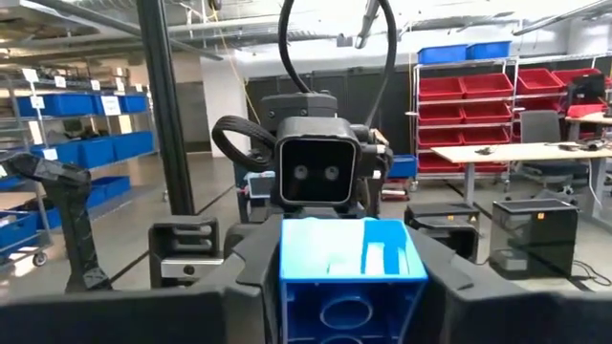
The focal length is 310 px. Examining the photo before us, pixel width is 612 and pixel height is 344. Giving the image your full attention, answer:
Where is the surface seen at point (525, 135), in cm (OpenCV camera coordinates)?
(241.7, -42.9, 338.7)

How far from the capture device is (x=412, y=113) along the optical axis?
423.2cm

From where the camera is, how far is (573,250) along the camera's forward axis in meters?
2.181

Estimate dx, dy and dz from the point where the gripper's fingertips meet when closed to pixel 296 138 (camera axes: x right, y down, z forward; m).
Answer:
(-0.016, -0.038, 0.061)

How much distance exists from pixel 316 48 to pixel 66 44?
3.620 metres

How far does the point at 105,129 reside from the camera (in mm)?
3677

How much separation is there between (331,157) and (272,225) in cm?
9.1

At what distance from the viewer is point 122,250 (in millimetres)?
3064

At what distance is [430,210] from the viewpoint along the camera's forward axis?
2.265 meters

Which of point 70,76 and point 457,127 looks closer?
point 70,76

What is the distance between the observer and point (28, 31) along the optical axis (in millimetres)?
4159

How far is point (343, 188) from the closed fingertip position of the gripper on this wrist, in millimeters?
79

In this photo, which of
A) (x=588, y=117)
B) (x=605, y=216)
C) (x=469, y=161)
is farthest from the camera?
(x=588, y=117)

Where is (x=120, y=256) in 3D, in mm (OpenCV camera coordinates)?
(-1799, 794, 2934)

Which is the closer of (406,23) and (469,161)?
(469,161)

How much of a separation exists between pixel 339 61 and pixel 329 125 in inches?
201.50

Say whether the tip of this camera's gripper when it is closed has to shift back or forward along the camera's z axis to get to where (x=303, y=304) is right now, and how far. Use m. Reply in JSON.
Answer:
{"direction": "back", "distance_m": 0.033}

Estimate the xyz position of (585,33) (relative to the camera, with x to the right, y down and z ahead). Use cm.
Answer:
(396.0, -199.4, 435.3)

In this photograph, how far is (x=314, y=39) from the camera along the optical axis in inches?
195.72

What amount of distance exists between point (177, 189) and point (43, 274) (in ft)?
10.443

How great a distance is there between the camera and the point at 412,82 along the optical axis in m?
4.260

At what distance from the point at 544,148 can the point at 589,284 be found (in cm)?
137.7

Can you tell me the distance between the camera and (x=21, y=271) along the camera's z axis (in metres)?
2.791

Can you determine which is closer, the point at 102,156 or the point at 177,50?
the point at 102,156

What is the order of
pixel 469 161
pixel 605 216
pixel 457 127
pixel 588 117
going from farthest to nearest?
pixel 457 127 > pixel 588 117 > pixel 605 216 > pixel 469 161

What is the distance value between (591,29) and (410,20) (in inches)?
97.80

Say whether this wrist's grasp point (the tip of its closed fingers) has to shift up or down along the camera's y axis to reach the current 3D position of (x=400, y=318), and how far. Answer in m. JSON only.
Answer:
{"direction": "down", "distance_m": 0.018}
